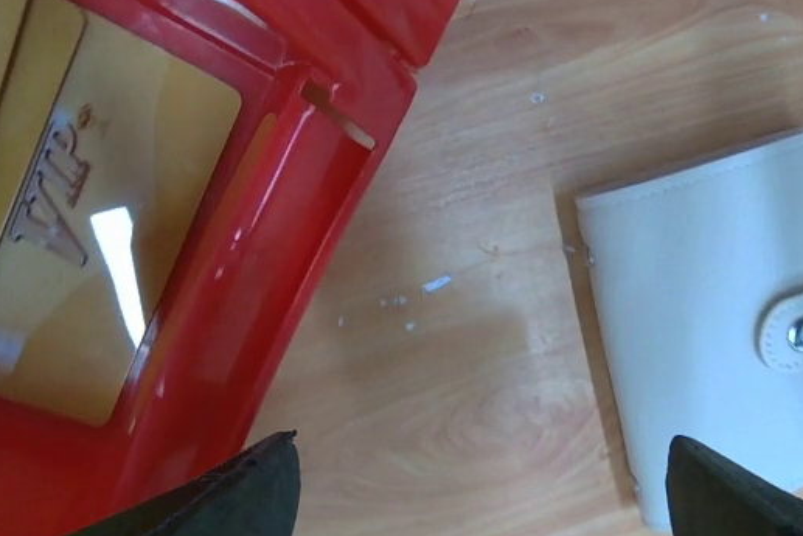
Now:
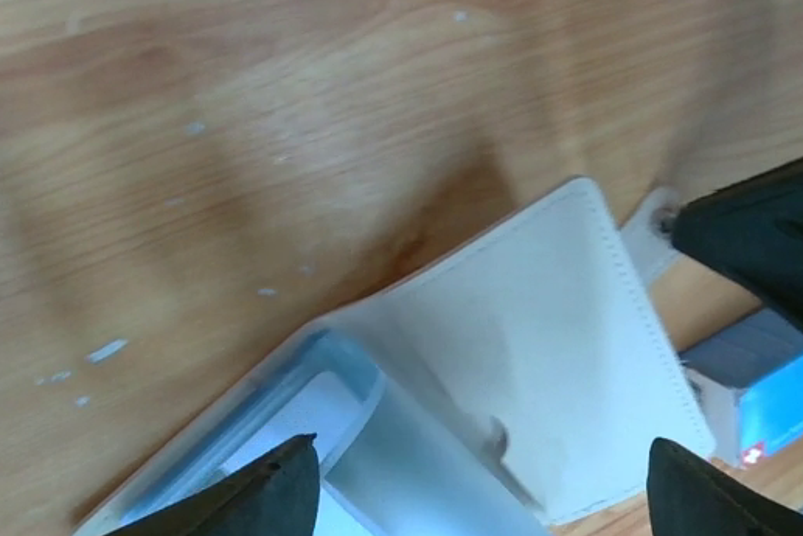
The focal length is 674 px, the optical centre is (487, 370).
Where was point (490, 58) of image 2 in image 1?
[785, 56]
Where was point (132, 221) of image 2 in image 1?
[478, 172]
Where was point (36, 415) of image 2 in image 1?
[374, 333]
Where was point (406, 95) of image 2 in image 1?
[709, 84]
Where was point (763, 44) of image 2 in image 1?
out of view
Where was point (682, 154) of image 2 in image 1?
out of view
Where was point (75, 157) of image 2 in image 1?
[447, 113]
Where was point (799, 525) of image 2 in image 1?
on the gripper
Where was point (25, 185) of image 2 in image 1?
[408, 133]
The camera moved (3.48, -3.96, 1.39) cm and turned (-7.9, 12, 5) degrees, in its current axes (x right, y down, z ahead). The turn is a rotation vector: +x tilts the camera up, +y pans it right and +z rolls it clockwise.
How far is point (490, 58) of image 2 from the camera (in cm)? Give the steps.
In image 1: (785, 56)
Lens distortion: small
Corrected for the turn = (785, 56) rotated by (7.9, -12, -5) degrees = (613, -60)
Disparity in x = 613 - 490 = 123 px
Pixels from centre = 613 - 487 = 126 px
Depth = (focal length × move right - pixels from centre × move ahead) / disparity = (674 × 3.48 - 126 × 1.39) / 123 = (2345.52 - 175.14) / 123 = 2170.38 / 123 = 17.6 cm
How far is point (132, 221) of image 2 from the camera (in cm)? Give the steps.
In image 1: (478, 172)
Lens distortion: small
Corrected for the turn = (478, 172) rotated by (7.9, -12, -5) degrees = (307, 67)
Disparity in x = 307 - 132 = 175 px
Pixels from centre = 307 - 487 = -180 px
Depth = (focal length × move right - pixels from centre × move ahead) / disparity = (674 × 3.48 - (-180) × 1.39) / 175 = (2345.52 - (-250.2)) / 175 = 2595.72 / 175 = 14.8 cm
